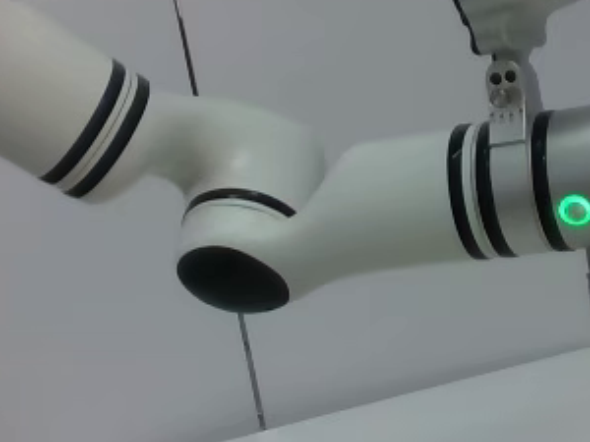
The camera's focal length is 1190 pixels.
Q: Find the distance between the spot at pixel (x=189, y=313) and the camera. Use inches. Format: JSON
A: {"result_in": 34.3}
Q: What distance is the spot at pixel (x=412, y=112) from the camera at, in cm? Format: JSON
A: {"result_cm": 87.6}
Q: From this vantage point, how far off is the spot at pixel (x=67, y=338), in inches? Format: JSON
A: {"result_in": 33.7}
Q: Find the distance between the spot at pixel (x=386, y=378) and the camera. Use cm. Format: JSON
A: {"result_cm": 90.6}
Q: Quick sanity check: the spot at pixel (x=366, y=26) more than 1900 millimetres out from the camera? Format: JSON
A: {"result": false}
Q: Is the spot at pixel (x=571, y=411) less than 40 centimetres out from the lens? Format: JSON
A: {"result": false}
